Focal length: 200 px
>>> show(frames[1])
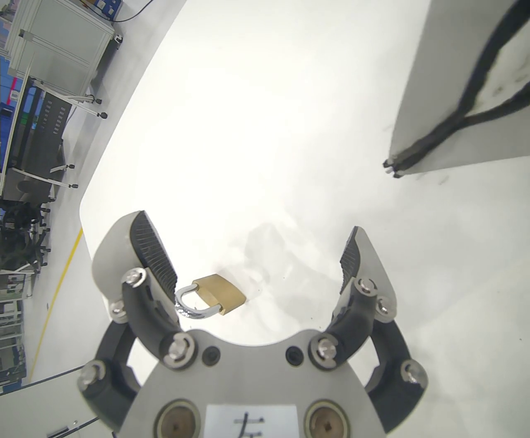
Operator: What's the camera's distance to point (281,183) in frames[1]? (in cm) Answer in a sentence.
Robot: The z-distance from the camera to point (281,183) in frames[1] is 17.8 centimeters.
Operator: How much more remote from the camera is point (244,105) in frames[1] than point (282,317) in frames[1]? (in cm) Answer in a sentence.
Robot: How much farther point (244,105) in frames[1] is than point (282,317) in frames[1] from the camera: 2.7 centimeters.
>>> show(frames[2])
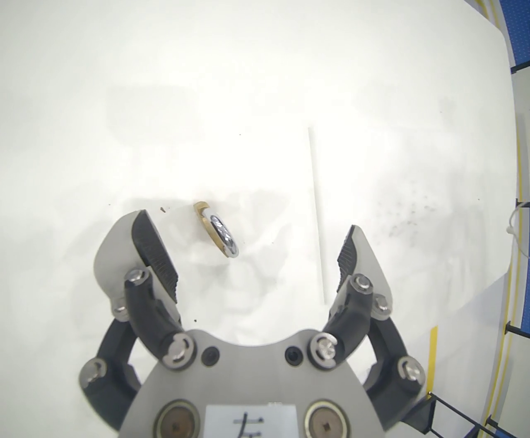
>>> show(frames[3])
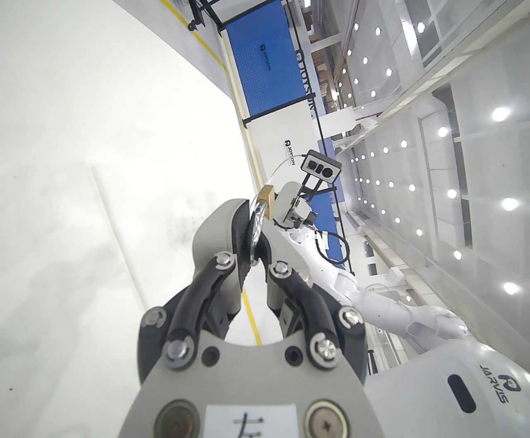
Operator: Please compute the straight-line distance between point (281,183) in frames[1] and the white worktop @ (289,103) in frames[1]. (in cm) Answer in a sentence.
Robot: The 3D distance between point (281,183) in frames[1] and the white worktop @ (289,103) in frames[1] comes to 7.3 centimeters.
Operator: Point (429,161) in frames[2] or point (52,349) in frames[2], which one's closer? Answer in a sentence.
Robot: Looking at point (52,349) in frames[2] and point (429,161) in frames[2], what sits nearer the lens is point (52,349) in frames[2].
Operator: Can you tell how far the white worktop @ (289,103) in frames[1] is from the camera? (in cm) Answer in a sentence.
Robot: The range from the camera to the white worktop @ (289,103) in frames[1] is 17.7 centimeters.
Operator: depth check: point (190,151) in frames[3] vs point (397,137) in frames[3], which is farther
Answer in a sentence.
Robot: Of the two, point (190,151) in frames[3] and point (397,137) in frames[3], the farther is point (397,137) in frames[3].
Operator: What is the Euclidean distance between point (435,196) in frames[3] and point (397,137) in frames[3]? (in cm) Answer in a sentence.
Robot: The direct distance between point (435,196) in frames[3] and point (397,137) in frames[3] works out to 199.5 centimeters.
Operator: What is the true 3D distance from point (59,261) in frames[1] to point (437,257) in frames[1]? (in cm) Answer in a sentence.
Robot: In the real scene, point (59,261) in frames[1] and point (437,257) in frames[1] are separated by 416.4 centimeters, point to point.
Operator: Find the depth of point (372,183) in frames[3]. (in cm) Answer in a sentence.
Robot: Point (372,183) in frames[3] is at a depth of 675.2 centimeters.
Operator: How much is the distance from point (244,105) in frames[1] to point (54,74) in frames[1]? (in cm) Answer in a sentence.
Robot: In the real scene, point (244,105) in frames[1] and point (54,74) in frames[1] are separated by 327.8 centimeters, point to point.
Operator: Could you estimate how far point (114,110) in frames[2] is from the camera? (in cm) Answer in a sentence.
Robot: The distance from the camera to point (114,110) in frames[2] is 14.0 centimeters.
